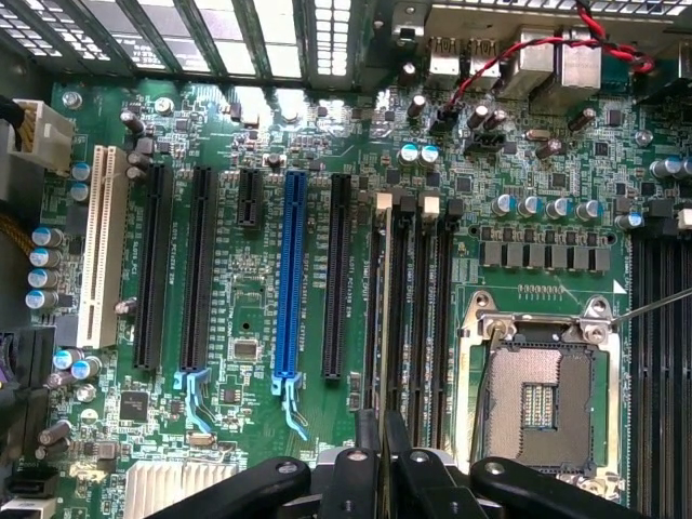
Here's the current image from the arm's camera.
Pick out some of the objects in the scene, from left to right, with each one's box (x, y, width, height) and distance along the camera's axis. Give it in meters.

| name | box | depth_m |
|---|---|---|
| white power connector | [6, 99, 69, 75] | 0.178 |
| silver cylindrical capacitor | [29, 248, 33, 20] | 0.182 |
| silver cylindrical capacitor | [31, 227, 33, 21] | 0.183 |
| silver cylindrical capacitor | [38, 420, 33, 25] | 0.182 |
| white PCI slot | [77, 146, 52, 202] | 0.177 |
| silver cylindrical capacitor | [120, 110, 25, 25] | 0.185 |
| black expansion slot | [133, 164, 40, 207] | 0.187 |
| black expansion slot | [179, 167, 39, 205] | 0.191 |
| blue expansion slot | [271, 171, 36, 269] | 0.180 |
| black expansion slot | [322, 174, 29, 207] | 0.191 |
| silver cylindrical capacitor | [407, 94, 19, 24] | 0.190 |
| silver cylindrical capacitor | [466, 105, 23, 25] | 0.190 |
| silver cylindrical capacitor | [483, 109, 24, 22] | 0.190 |
| silver cylindrical capacitor | [491, 194, 23, 22] | 0.193 |
| silver cylindrical capacitor | [517, 196, 23, 21] | 0.193 |
| silver cylindrical capacitor | [535, 138, 28, 22] | 0.191 |
| silver cylindrical capacitor | [546, 198, 24, 21] | 0.193 |
| silver cylindrical capacitor | [568, 107, 29, 25] | 0.192 |
| silver cylindrical capacitor | [575, 200, 25, 22] | 0.194 |
| silver cylindrical capacitor | [650, 157, 32, 21] | 0.196 |

